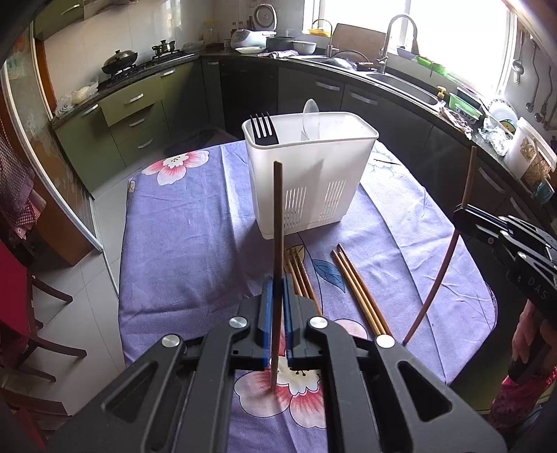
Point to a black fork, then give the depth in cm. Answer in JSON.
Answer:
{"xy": [264, 127], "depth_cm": 21.4}

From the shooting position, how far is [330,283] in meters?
0.27

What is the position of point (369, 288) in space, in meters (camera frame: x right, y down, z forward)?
(0.126, 0.080, 0.265)

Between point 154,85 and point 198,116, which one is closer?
point 154,85

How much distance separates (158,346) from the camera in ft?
0.20

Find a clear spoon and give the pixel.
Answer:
[311, 115]

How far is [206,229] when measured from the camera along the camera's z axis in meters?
0.32

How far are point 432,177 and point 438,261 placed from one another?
0.59 m

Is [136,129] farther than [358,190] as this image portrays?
Yes

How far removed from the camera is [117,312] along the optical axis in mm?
858

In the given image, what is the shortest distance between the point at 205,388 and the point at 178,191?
0.38 metres

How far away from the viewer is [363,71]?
0.86 metres

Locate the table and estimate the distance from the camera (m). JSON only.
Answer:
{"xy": [181, 251], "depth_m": 0.292}

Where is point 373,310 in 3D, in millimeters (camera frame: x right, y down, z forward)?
(125, 105, 242)

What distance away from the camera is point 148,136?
140.8 centimetres

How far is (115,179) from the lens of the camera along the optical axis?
4.606 ft

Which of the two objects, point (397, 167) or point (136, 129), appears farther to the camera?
point (136, 129)

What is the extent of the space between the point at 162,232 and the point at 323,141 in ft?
0.90

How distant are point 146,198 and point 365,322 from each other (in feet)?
1.39

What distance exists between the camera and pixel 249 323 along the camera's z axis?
0.267 ft

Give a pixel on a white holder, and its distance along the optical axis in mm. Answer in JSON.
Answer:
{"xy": [313, 167], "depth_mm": 213}
